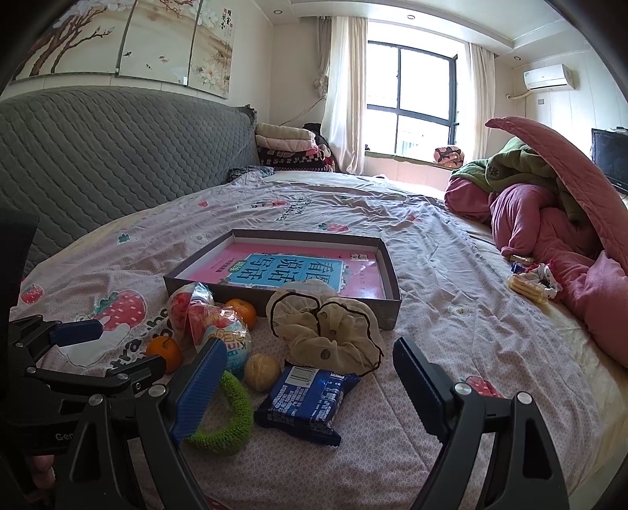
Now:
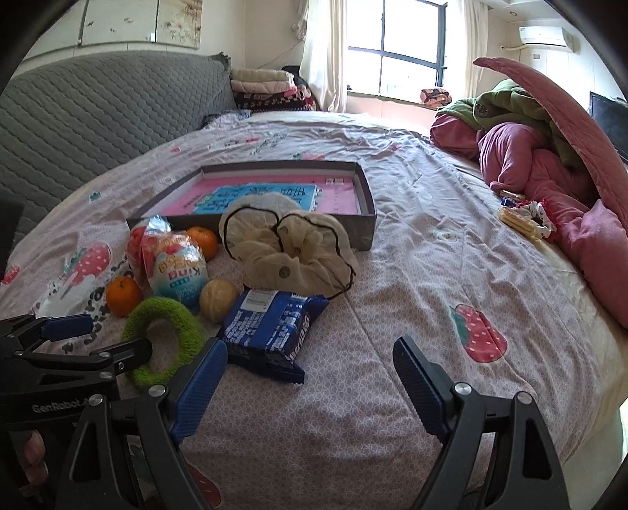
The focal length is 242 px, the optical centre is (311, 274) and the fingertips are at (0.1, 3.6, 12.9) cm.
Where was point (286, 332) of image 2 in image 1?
[328, 406]
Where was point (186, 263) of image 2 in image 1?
[235, 338]
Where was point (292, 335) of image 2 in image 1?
[332, 408]
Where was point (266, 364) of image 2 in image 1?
[308, 430]
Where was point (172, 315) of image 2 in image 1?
[226, 385]
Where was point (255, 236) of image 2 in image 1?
[297, 318]
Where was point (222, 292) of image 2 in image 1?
[267, 367]
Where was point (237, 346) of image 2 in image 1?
[284, 415]
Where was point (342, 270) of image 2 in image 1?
[372, 352]
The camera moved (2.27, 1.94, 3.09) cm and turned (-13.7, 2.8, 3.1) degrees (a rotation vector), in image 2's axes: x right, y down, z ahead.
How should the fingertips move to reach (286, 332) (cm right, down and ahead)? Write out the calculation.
Same point in image 1: (328, 406)
Lens distortion: too large to triangulate
Depth by eye ≈ 13.9 cm
Right of the camera = (x − centre x) × depth ÷ focal length = (286 − 311) × 13.9 ÷ 242 = -1.4 cm
Down from the camera = (y − centre y) × depth ÷ focal length = (332 − 274) × 13.9 ÷ 242 = 3.3 cm
From the fingertips = (right, down, depth) − fingertips = (-1.4, 3.3, 13.9) − (0.1, 3.6, 12.9) = (-1.5, -0.3, 1.0) cm
Between the fingers? maybe
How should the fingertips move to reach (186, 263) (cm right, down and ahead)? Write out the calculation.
Same point in image 1: (235, 338)
Lens distortion: too large to triangulate
Depth by eye ≈ 16.8 cm
Right of the camera ≈ -9.6 cm
Down from the camera ≈ -0.9 cm
From the fingertips = (right, down, depth) − fingertips = (-9.6, -0.9, 16.8) − (0.1, 3.6, 12.9) = (-9.7, -4.5, 3.9) cm
Between the fingers? no
